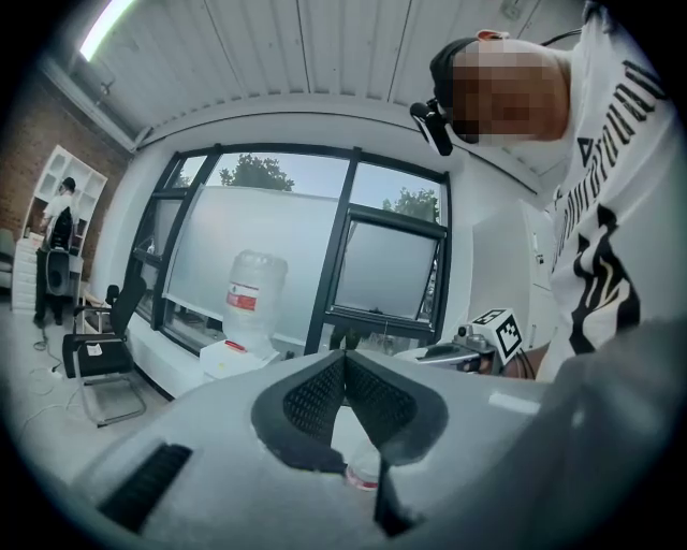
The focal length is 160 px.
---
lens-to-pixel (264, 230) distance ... 129 cm.
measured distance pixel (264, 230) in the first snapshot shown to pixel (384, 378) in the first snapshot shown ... 146 cm.
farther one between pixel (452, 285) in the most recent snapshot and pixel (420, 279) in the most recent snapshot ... Pixel (420, 279) in the most recent snapshot.
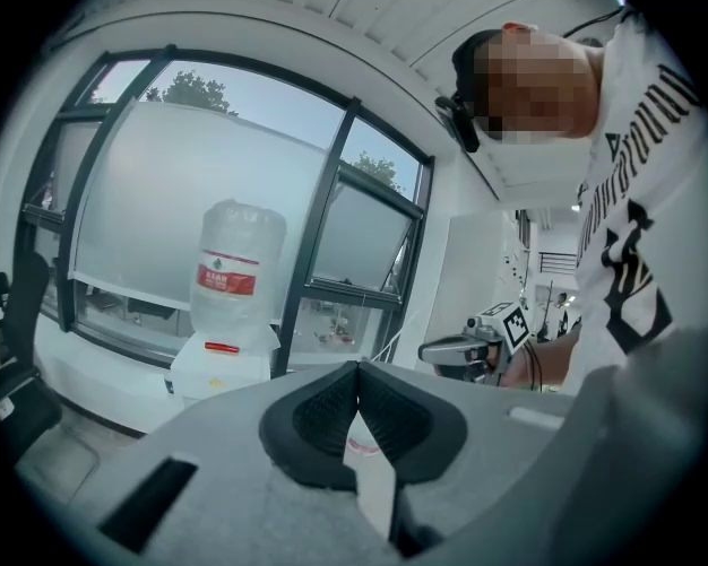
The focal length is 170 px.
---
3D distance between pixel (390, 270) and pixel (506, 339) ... 137 cm.
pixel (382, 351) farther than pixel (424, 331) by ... 26 cm.
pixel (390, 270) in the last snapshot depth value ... 156 cm.
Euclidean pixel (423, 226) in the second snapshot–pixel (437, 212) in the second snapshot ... 17 cm.
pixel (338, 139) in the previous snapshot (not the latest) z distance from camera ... 130 cm.
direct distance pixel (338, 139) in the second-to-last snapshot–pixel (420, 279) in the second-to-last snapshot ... 151 cm.
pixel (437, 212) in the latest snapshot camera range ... 133 cm.
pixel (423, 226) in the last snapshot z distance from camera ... 142 cm.
